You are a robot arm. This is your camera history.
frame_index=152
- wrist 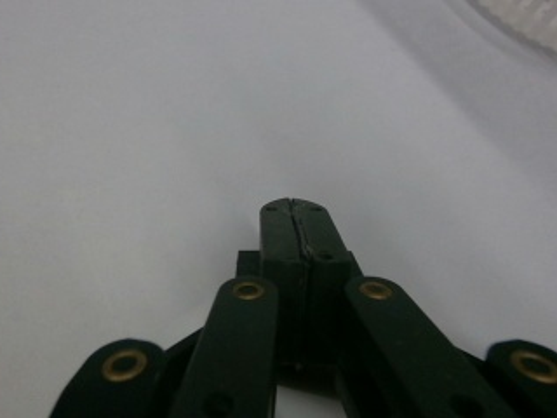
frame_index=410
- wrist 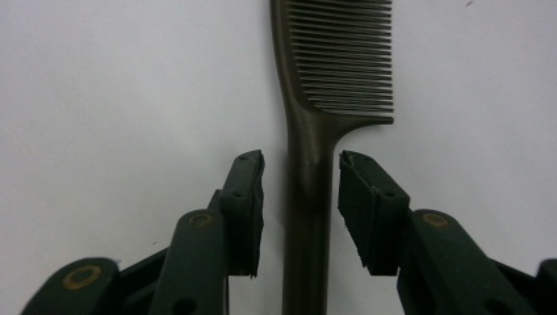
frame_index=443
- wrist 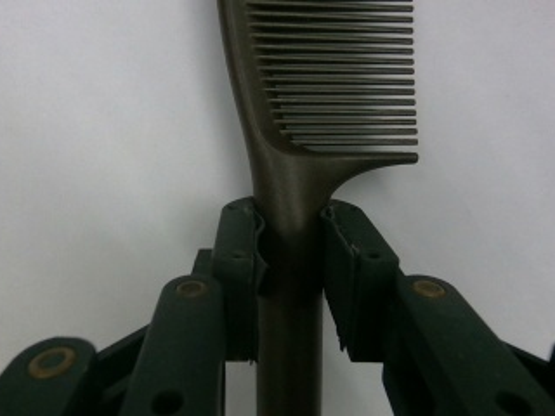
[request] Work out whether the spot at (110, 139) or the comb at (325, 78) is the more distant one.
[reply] spot at (110, 139)
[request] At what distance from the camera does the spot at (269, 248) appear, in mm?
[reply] 84
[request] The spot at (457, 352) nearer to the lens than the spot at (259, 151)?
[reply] Yes
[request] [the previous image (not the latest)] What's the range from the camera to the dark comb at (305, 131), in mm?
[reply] 97
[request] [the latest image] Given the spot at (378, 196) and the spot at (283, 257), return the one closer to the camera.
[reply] spot at (283, 257)
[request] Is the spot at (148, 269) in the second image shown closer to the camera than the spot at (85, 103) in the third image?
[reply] Yes
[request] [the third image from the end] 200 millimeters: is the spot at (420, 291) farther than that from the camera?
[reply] No
